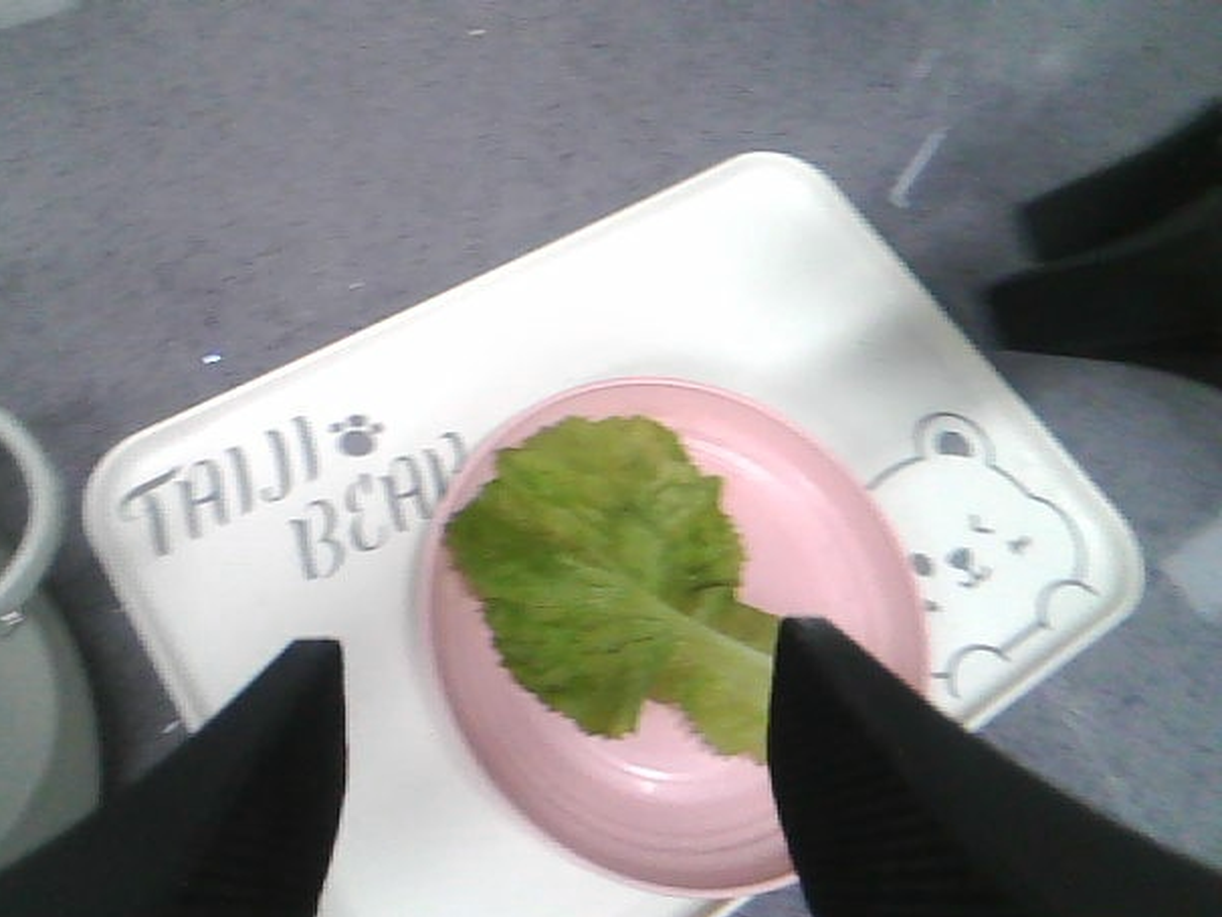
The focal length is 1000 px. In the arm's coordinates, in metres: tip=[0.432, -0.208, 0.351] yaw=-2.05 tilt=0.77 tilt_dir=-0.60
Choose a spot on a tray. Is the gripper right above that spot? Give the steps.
Tray: at (255, 524)
Where the gripper would land: (444, 793)
Offset right in the picture ≈ -0.081 m
Offset up in the picture ≈ 0.101 m
Picture right, in the arm's axes = (cos(yaw), sin(yaw)) = (cos(-2.05), sin(-2.05)) = (-0.461, -0.887)
Picture up, in the arm's axes = (-sin(yaw), cos(yaw)) = (0.887, -0.461)
Move = offset right * picture right + offset up * picture up = -0.081 * (-0.461, -0.887) + 0.101 * (0.887, -0.461) = (0.127, 0.025) m
Goal = tip + move = (0.432, -0.208) + (0.127, 0.025) = (0.559, -0.183) m
Distance to move = sqrt(0.127^2 + 0.025^2) = 0.129 m
Lined up (within 0.02 m)? 0.129 >= 0.02, so no
